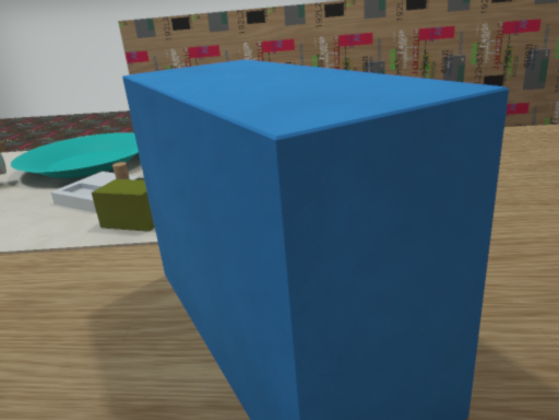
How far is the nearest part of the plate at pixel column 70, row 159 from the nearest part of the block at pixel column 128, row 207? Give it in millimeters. Roughly 129 mm
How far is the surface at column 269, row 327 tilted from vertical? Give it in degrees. Roughly 0°
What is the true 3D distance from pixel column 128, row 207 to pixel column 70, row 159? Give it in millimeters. Roughly 320 mm
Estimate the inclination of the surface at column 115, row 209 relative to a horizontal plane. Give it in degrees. Roughly 90°
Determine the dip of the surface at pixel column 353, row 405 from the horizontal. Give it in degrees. Roughly 90°
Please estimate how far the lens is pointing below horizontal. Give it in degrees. Roughly 24°
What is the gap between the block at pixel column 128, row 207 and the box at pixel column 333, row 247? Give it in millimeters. Roughly 83 mm
